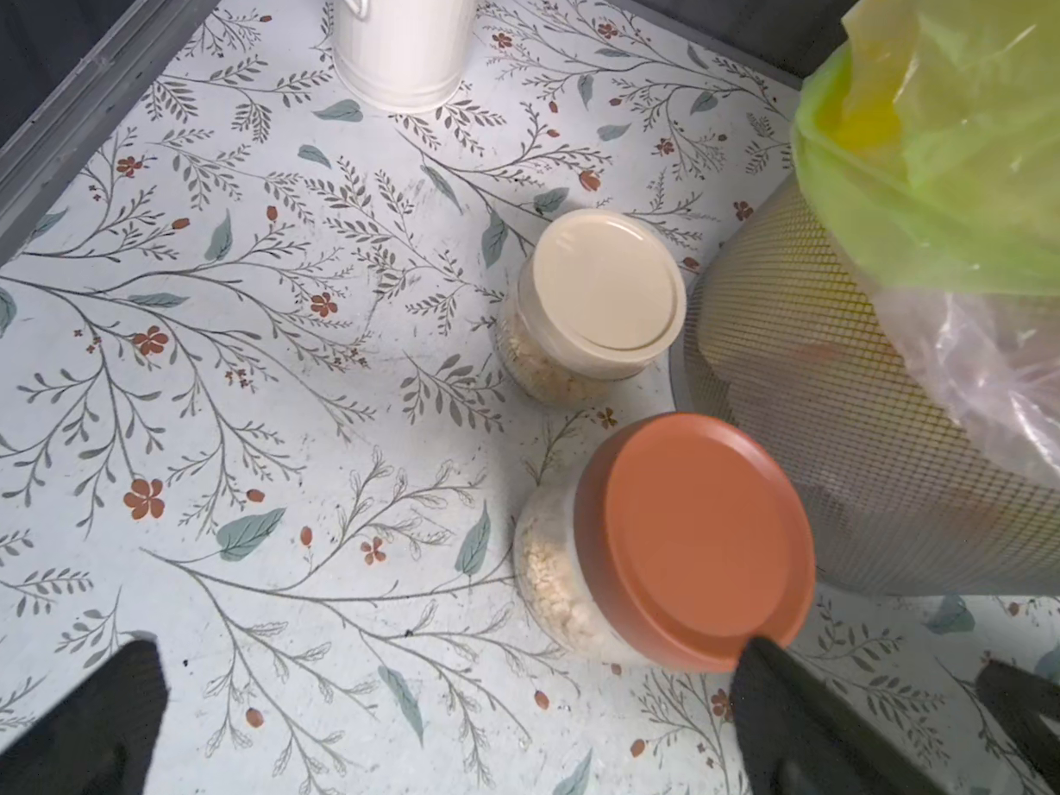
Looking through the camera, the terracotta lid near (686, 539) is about 0.20 meters away.
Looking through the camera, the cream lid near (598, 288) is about 0.28 meters away.
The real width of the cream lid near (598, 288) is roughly 0.08 meters.
